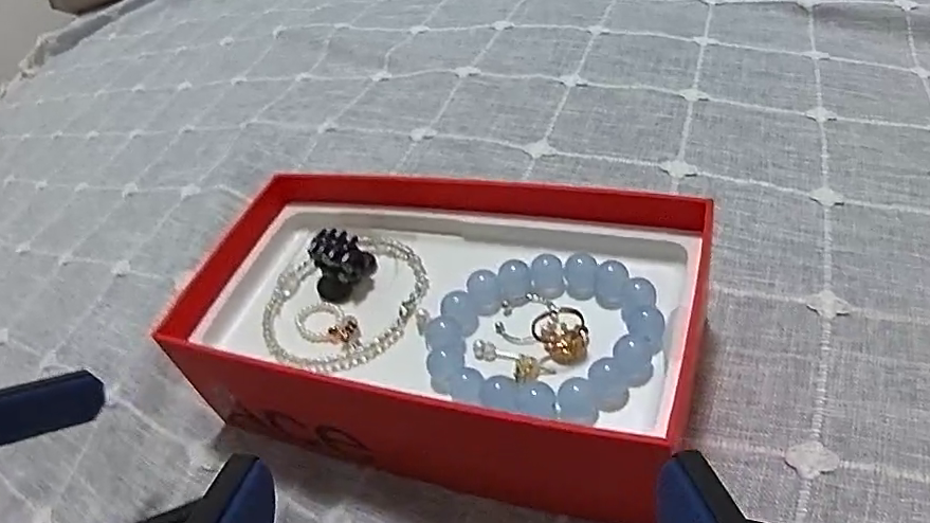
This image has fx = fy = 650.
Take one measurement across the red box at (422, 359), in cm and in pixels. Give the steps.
Real size ≈ 10.6 cm
Endpoints: (402, 474), (455, 180)
Size in pixels = √((455 - 402)² + (474 - 180)²) = 299 px
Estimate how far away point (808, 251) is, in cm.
24.5
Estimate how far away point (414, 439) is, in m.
0.19
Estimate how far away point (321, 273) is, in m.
0.25
